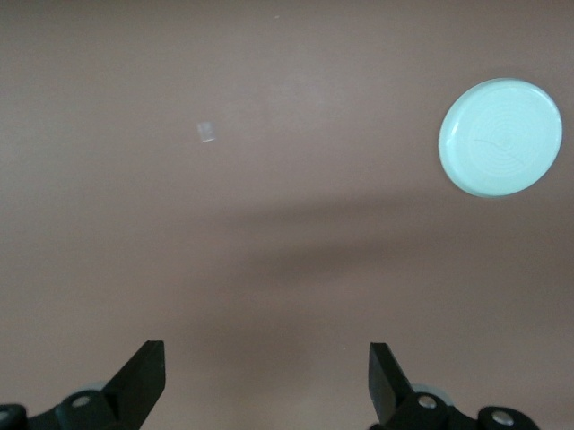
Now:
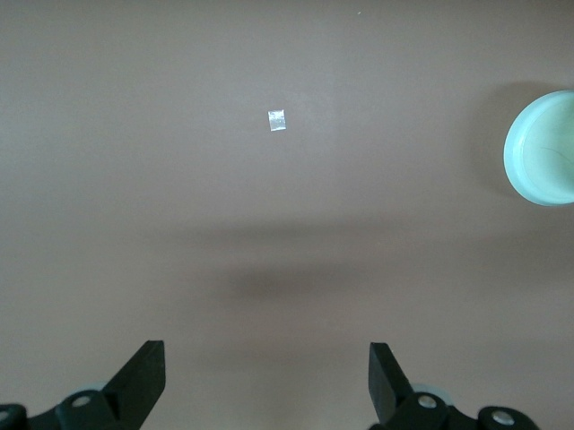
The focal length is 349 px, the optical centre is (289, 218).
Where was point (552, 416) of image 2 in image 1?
[506, 404]
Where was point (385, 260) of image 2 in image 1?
[325, 259]
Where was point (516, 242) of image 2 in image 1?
[458, 236]
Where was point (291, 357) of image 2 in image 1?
[244, 356]
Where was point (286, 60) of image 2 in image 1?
[209, 68]
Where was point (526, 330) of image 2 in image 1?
[474, 322]
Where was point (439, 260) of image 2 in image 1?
[381, 257]
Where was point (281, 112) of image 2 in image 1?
[209, 120]
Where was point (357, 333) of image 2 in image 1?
[305, 331]
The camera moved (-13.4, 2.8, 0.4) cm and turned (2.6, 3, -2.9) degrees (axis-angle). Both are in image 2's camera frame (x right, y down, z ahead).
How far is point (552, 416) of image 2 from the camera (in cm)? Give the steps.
In image 1: (506, 404)
Lens distortion: small
With the camera's turn undone = (506, 404) rotated by (-2.6, -3, 2.9) degrees = (477, 429)
Shift in x = 477 - 552 = -75 px
Pixels from centre = 477 - 289 = 188 px
Depth = (focal length * move right - pixels from centre * move ahead) / shift = (349 * (-13.4) - 188 * 0.4) / (-75) = (-4676.6 - 75.2) / (-75) = -4751.8 / (-75) = 63.4 cm
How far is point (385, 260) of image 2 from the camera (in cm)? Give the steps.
In image 1: (325, 259)
Lens distortion: small
With the camera's turn undone = (325, 259) rotated by (-2.6, -3, 2.9) degrees = (304, 276)
Shift in x = 304 - 385 = -81 px
Pixels from centre = 304 - 289 = 15 px
Depth = (focal length * move right - pixels from centre * move ahead) / shift = (349 * (-13.4) - 15 * 0.4) / (-81) = (-4676.6 - 6) / (-81) = -4682.6 / (-81) = 57.8 cm
